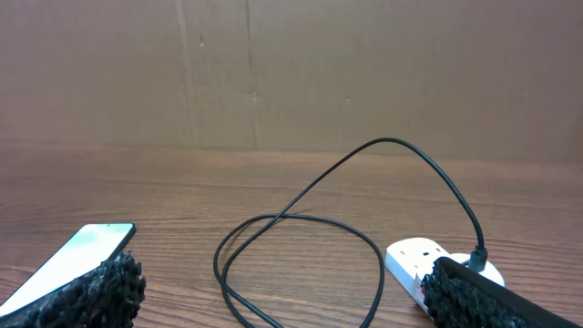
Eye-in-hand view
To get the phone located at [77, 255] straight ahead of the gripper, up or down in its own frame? down
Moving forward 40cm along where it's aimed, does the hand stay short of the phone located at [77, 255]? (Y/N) N
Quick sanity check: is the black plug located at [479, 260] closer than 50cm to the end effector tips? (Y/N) Y
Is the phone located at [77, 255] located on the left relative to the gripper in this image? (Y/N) Y
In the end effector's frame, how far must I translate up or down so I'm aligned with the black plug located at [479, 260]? down 10.4cm
